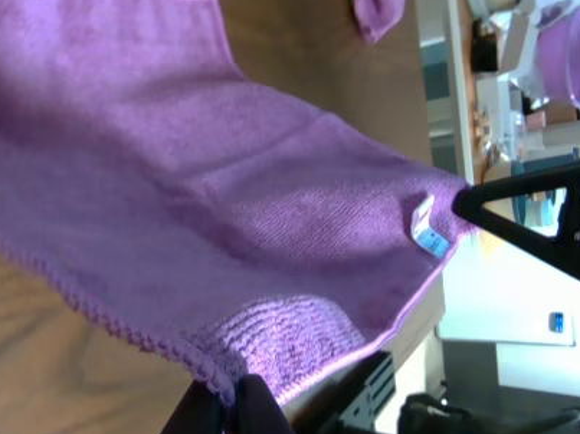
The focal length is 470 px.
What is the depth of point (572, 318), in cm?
330.4
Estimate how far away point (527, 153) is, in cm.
157.0
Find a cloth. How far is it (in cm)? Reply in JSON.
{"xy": [52, 105], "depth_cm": 26.9}
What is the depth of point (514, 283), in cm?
348.5
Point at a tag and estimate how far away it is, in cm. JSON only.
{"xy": [429, 239], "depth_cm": 27.3}
